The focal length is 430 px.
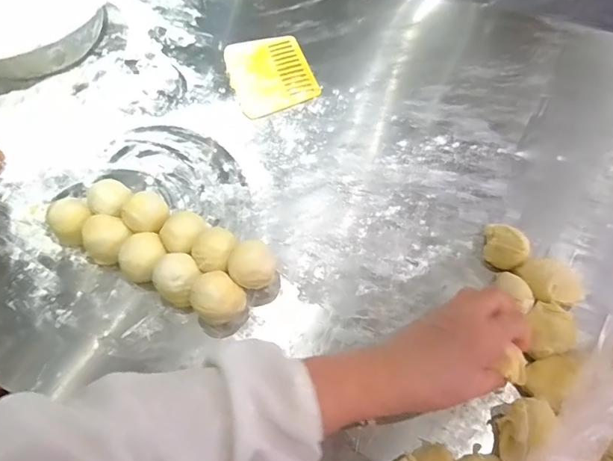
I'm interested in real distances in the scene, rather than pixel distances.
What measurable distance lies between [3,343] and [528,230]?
23.00 inches

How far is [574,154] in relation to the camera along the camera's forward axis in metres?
0.55

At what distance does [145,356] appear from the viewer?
0.45m

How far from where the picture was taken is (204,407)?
0.883 feet

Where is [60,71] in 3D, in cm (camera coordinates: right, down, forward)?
(-37.5, -24.3, 66.1)

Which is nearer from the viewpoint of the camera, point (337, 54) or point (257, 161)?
point (257, 161)

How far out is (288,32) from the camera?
695 millimetres

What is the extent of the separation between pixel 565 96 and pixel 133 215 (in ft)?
1.93

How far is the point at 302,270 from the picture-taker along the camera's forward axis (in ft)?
1.56

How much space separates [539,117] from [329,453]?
0.50 m

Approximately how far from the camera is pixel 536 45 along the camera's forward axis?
661 mm

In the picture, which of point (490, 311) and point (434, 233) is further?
point (434, 233)

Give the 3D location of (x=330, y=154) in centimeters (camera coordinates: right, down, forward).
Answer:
(3.1, -9.9, 56.2)

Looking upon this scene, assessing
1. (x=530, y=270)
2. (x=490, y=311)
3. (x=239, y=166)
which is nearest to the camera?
(x=490, y=311)

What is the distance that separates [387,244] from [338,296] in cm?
8.4

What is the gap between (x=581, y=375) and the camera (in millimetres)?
358

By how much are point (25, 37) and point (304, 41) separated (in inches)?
19.06

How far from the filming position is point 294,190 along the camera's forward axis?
535 mm

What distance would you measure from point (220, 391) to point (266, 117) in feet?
1.36

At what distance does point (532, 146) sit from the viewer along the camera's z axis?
0.56m

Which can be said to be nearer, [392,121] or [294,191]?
[294,191]

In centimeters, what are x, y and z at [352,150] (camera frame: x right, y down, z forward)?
(6.1, -10.4, 56.4)

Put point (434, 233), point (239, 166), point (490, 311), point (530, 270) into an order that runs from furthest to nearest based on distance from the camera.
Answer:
1. point (239, 166)
2. point (434, 233)
3. point (530, 270)
4. point (490, 311)
